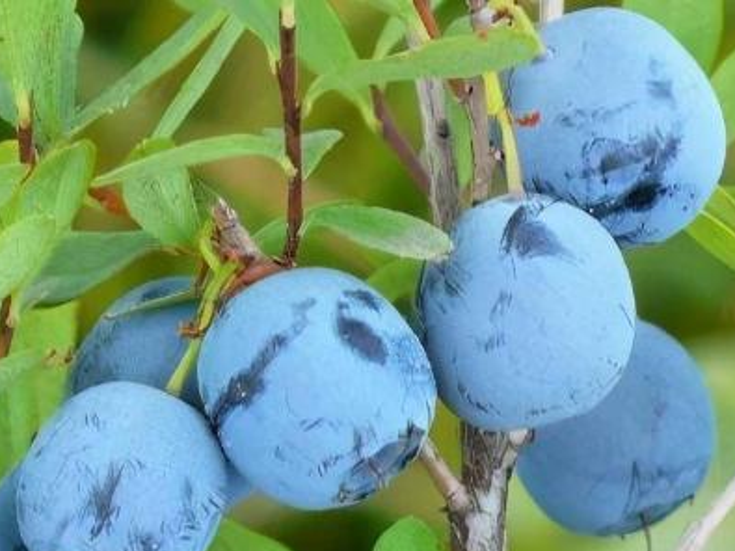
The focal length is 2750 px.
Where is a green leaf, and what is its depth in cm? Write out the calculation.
Position in the image: (216, 153)
Edge pixels: (95, 179), (341, 136)
Span in the image = √((341 - 95)² + (179 - 136)²) = 250 px
Real span ≈ 1.2 cm
Depth = focal length · real span / span in the image = 2750 · 1.2 / 250 = 13.2 cm
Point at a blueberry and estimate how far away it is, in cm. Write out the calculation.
Position in the image: (315, 388)
Edge pixels: (248, 289), (382, 486)
Span in the image = √((382 - 248)² + (486 - 289)²) = 238 px
Real span ≈ 1.1 cm
Depth = focal length · real span / span in the image = 2750 · 1.1 / 238 = 12.7 cm
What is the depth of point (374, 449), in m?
0.130
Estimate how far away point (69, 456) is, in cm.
13.1
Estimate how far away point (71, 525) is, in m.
0.131
